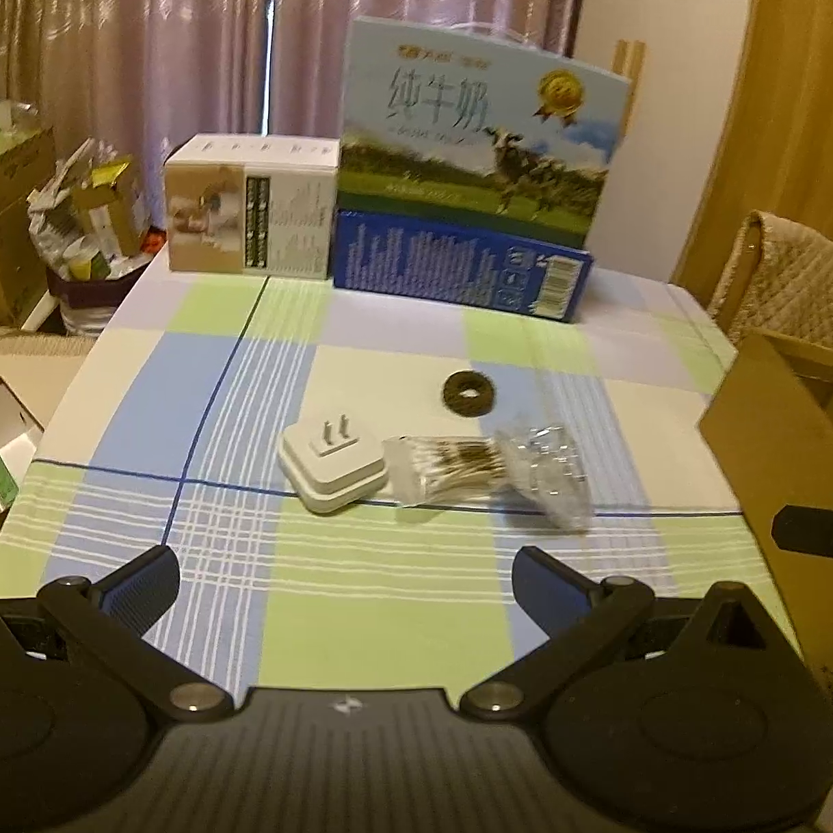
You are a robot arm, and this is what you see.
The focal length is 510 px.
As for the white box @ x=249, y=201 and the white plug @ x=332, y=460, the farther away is the white box.
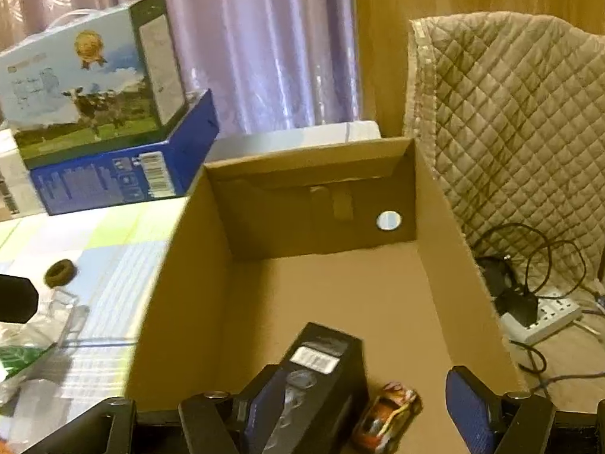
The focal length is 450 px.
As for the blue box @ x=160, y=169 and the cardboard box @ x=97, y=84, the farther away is the blue box.
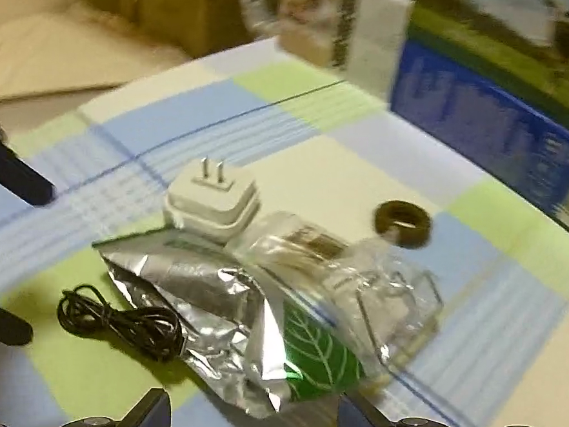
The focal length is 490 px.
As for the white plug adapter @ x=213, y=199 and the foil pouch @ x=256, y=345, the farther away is the white plug adapter.
